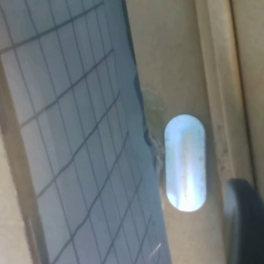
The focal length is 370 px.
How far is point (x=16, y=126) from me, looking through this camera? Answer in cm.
Roughly 18.5 centimetres from the viewpoint.

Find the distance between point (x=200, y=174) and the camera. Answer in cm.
14.4 centimetres, roughly.

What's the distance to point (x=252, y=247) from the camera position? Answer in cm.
Its depth is about 7.5 centimetres.

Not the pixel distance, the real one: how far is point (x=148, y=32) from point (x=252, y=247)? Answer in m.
0.093 metres or so.

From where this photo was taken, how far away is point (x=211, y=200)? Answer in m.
It's about 0.147 metres away.

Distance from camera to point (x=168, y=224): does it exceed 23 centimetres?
no

